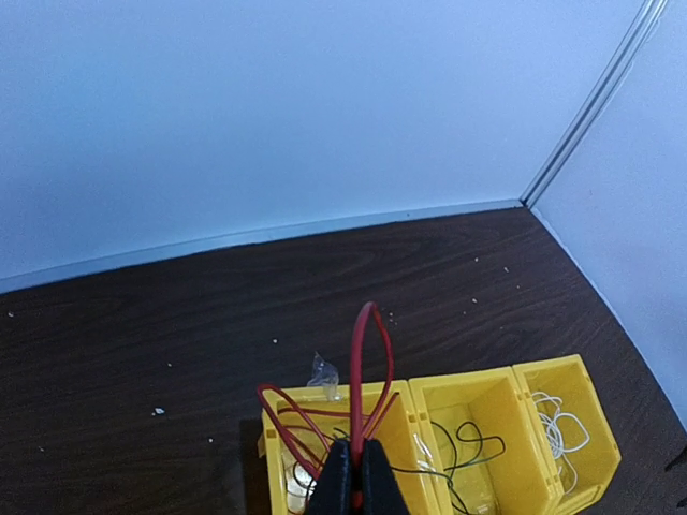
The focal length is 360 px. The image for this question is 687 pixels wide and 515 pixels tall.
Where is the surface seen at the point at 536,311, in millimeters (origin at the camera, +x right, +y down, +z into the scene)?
(286, 67, 512)

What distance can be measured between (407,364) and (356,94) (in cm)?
30.9

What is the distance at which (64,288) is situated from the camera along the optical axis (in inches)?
12.49

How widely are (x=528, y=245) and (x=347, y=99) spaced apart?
1.453 ft

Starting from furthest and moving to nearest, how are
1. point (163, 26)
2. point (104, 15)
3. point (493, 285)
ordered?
point (493, 285) → point (163, 26) → point (104, 15)

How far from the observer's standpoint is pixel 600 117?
58.4 centimetres

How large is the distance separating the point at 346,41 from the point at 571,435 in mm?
508

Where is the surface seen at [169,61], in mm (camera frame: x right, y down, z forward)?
(-161, -181, 254)

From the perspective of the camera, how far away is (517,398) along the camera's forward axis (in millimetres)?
310

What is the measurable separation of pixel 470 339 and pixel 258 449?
288 millimetres

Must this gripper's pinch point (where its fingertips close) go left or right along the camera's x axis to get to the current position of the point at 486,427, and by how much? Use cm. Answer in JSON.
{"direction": "right", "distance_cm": 13.9}

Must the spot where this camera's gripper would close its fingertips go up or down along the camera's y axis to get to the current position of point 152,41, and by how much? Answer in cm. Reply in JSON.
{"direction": "up", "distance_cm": 24.4}

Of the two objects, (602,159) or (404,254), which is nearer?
(404,254)

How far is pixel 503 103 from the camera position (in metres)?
0.492

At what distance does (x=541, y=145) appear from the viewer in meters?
0.634

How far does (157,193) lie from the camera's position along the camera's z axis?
35.2 cm

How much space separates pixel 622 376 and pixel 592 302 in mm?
156

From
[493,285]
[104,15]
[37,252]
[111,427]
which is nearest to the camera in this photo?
[104,15]

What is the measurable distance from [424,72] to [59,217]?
452 mm

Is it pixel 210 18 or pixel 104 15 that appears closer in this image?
pixel 104 15

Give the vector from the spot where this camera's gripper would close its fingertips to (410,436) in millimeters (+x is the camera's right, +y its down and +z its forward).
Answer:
(44, 77, 164)

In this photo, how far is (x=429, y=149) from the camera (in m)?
0.506

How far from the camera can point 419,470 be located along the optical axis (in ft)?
0.786

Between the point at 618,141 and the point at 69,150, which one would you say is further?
the point at 618,141

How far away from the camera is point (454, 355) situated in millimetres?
416

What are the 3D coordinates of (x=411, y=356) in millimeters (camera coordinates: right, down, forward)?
(67, 100, 398)

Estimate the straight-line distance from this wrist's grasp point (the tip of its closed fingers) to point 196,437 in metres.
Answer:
0.250
